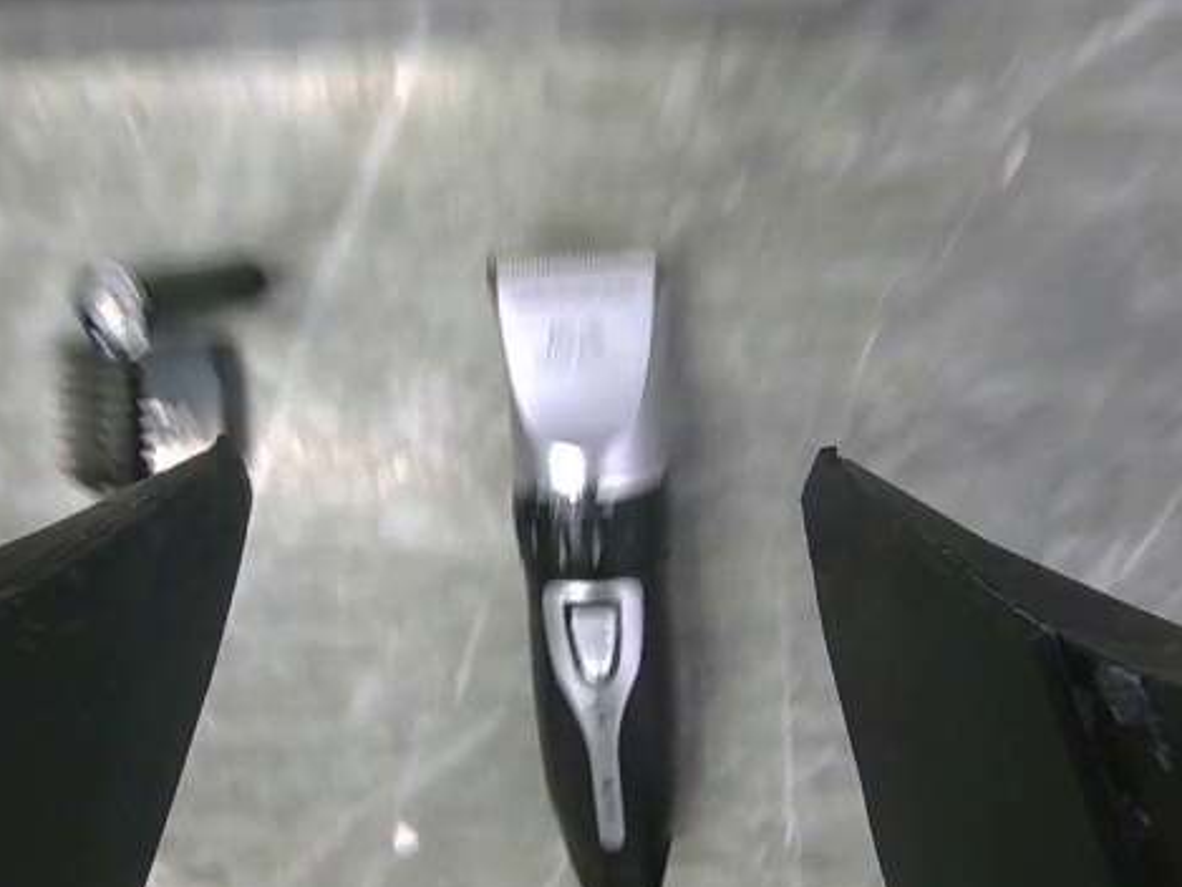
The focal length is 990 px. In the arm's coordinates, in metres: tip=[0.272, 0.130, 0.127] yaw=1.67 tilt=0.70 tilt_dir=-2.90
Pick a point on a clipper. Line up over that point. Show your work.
Clipper: pixel (580, 313)
Spot straight below the gripper: (584, 360)
Gap right in the picture ≈ -0.002 m
Gap up in the picture ≈ 0.010 m
Picture right, in the arm's axes = (cos(yaw), sin(yaw)) = (cos(1.67), sin(1.67)) = (-0.099, 0.995)
Picture up, in the arm's axes = (-sin(yaw), cos(yaw)) = (-0.995, -0.099)
Move = gap right × picture right + gap up × picture up = -0.002 × (-0.099, 0.995) + 0.010 × (-0.995, -0.099) = (-0.010, -0.003) m
New position = tip + move = (0.272, 0.130) + (-0.010, -0.003) = (0.262, 0.127) m
Distance to move = √((-0.010)² + (-0.003)²) = 0.010 m
Lined up before moving (within 0.02 m)? 0.010 < 0.02, so yes
